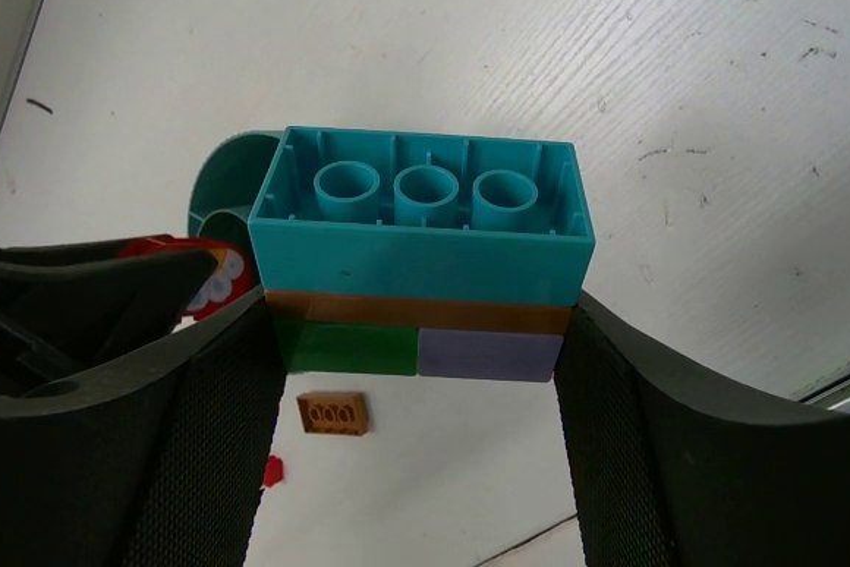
Is the teal-blue brick located at (537, 262) skinnier than 8 cm? (Y/N)

Y.

Assuming the lilac plastic brick located at (449, 353) stays put, should the teal-blue brick located at (537, 262) be carried down or up in the picture to reach it?

Down.

